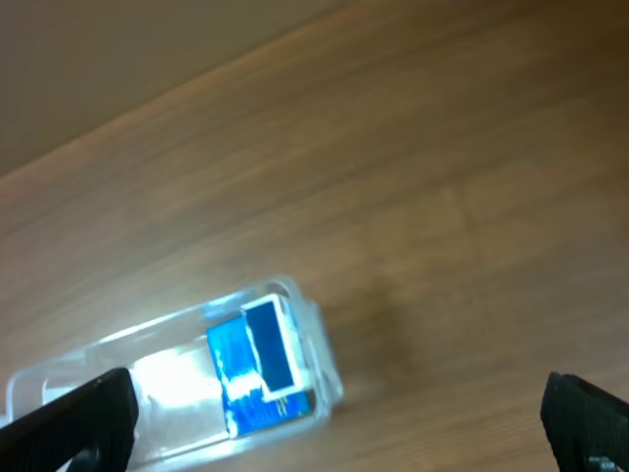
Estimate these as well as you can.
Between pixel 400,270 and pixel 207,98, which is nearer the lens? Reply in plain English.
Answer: Of pixel 207,98 and pixel 400,270, the shallower in depth is pixel 400,270.
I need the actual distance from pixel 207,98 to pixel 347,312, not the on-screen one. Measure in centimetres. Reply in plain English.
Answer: distance from pixel 207,98 to pixel 347,312 is roughly 34.6 centimeters
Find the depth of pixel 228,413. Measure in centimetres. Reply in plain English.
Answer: Measured from the camera, pixel 228,413 is 42.5 centimeters away.
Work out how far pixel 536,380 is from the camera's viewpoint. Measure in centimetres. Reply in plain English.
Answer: The depth of pixel 536,380 is 37.6 centimeters.
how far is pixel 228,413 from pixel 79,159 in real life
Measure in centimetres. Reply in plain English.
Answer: As the crow flies, pixel 79,159 to pixel 228,413 is 43.0 centimeters.
